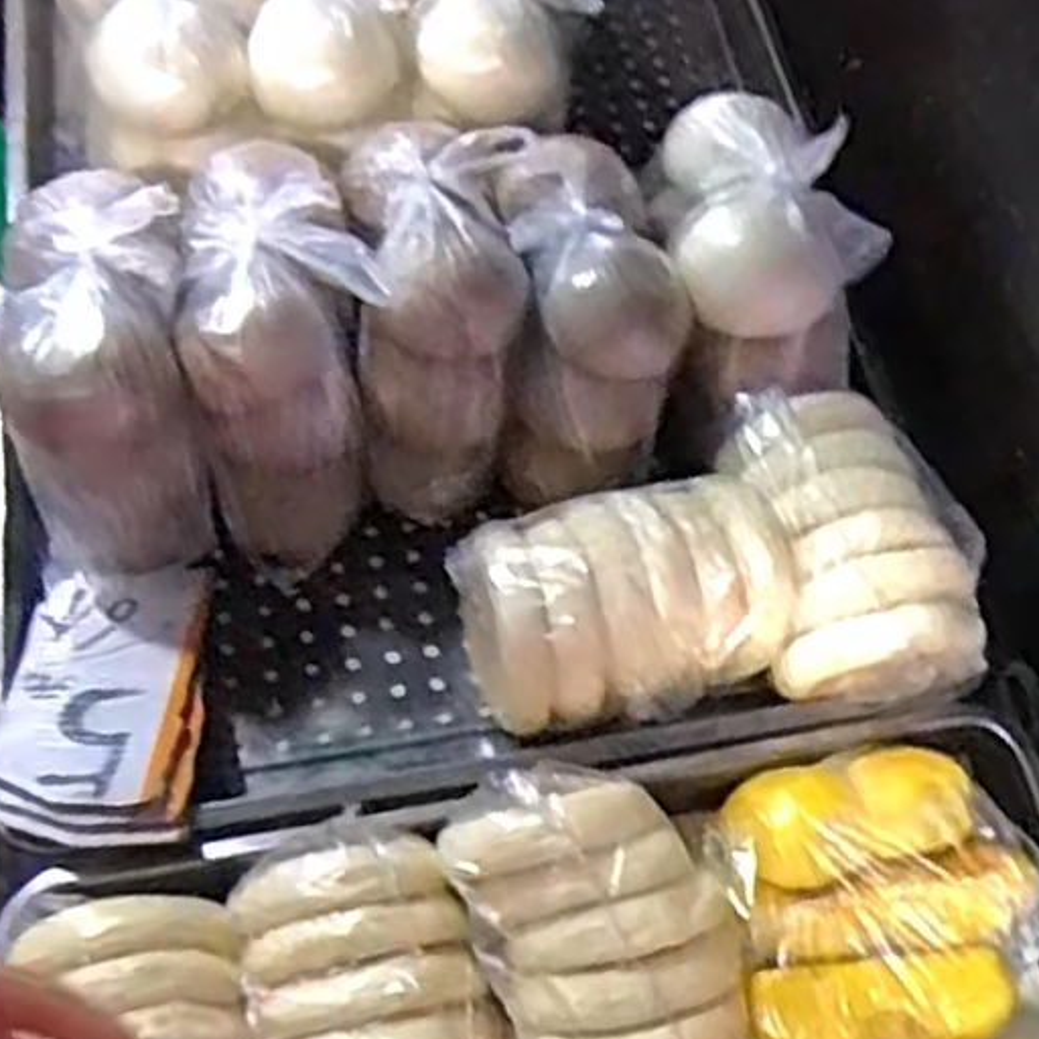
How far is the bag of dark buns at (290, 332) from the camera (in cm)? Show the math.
Opposite edges: (291, 148), (262, 569)
Real size ~ 24.6 cm
Apparent size = sqrt((291 - 262)**2 + (569 - 148)**2) = 422 px
Focal length ~ 1310 px
Distance = focal length * real size / apparent size = 1310 * 24.6 / 422 = 76.4 cm
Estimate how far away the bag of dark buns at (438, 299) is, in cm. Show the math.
Opposite edges: (438, 125), (425, 525)
Real size ~ 24.5 cm
Apparent size = sqrt((438 - 425)**2 + (525 - 125)**2) = 400 px
Distance = focal length * real size / apparent size = 1310 * 24.5 / 400 = 80.2 cm
